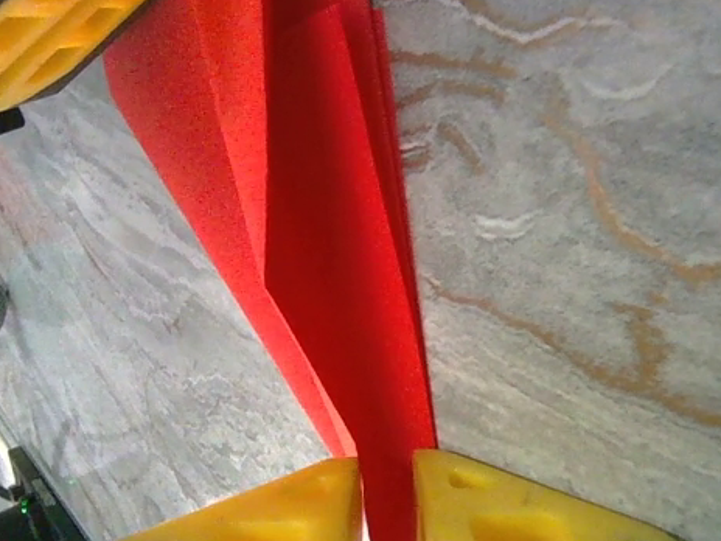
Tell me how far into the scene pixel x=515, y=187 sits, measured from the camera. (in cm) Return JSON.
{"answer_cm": 6.9}

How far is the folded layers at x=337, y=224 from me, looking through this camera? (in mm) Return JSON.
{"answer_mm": 92}

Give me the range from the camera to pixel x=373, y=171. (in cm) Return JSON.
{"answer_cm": 8.4}

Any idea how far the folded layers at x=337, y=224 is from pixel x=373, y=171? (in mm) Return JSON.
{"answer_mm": 12}

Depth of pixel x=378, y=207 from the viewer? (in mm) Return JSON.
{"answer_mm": 85}

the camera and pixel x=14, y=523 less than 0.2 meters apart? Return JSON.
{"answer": false}

